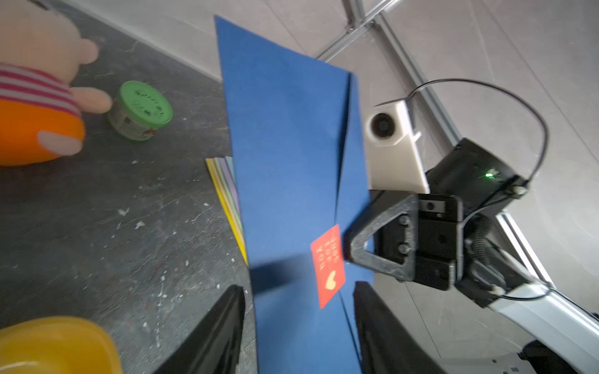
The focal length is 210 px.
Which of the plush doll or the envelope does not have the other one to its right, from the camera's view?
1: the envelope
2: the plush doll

1

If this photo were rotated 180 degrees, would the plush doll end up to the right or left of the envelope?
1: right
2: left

1

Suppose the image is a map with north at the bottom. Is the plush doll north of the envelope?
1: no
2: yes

1

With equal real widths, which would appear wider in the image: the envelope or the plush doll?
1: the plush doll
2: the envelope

2

